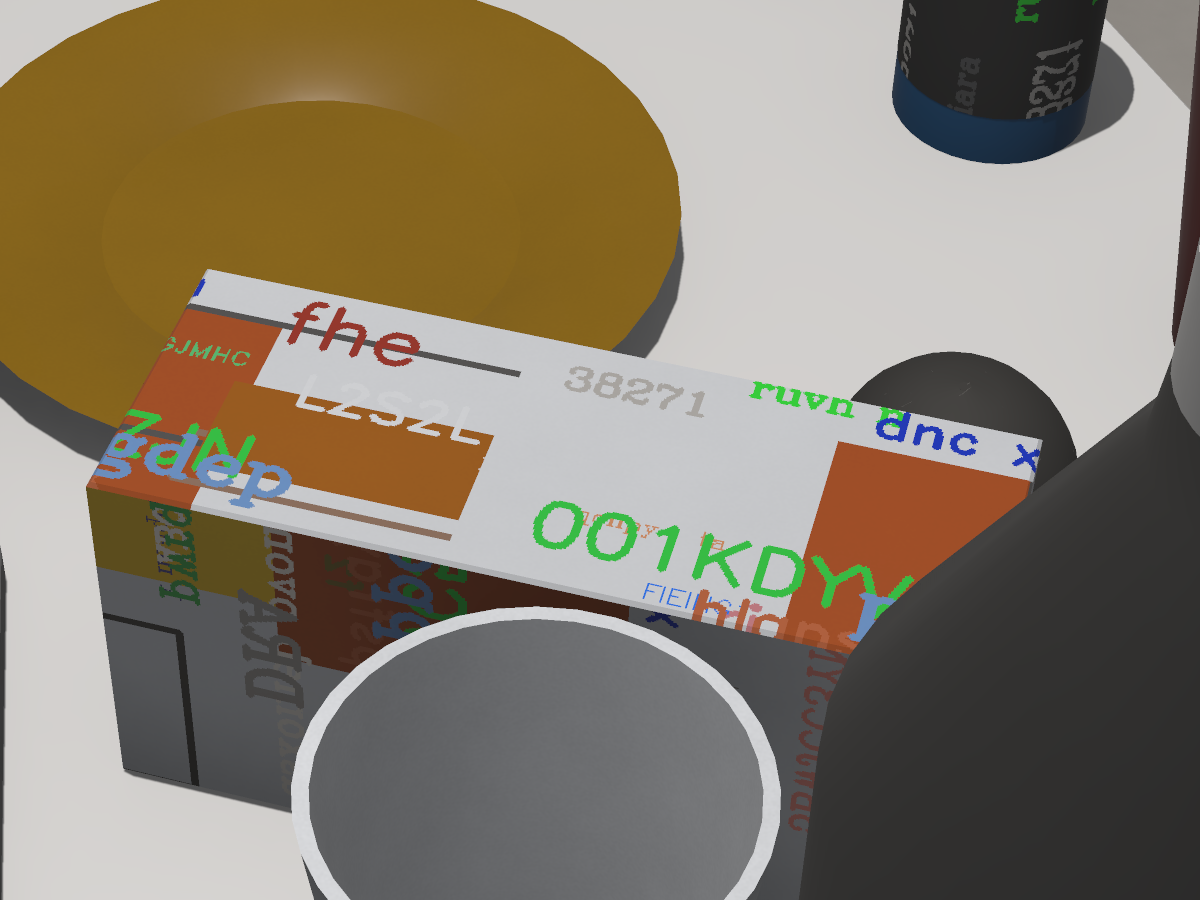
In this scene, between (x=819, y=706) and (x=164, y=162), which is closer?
(x=819, y=706)

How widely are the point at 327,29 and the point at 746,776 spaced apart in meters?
0.34

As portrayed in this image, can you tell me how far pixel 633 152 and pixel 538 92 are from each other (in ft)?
0.12

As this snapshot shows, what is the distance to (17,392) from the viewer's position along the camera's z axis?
700 mm

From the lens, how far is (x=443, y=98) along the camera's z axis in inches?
30.50

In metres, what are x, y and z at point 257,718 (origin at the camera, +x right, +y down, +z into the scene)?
(-0.070, 0.055, 0.594)

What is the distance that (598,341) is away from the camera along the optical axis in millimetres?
698

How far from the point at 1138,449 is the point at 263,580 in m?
0.30

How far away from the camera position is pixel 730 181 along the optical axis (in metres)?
0.77

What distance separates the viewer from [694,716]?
0.52 metres

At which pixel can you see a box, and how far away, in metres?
(490,493), 0.560 metres

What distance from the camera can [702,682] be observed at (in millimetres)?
517

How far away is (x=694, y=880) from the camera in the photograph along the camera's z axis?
1.766 feet

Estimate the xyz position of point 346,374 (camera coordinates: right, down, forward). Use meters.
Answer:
(-0.051, -0.015, 0.582)

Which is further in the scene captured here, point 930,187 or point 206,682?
point 930,187

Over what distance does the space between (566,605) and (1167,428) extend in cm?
27.2

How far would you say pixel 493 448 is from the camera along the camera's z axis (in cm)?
56.8

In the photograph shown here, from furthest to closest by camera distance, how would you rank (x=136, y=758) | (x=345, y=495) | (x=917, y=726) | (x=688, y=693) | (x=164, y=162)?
1. (x=164, y=162)
2. (x=136, y=758)
3. (x=345, y=495)
4. (x=688, y=693)
5. (x=917, y=726)
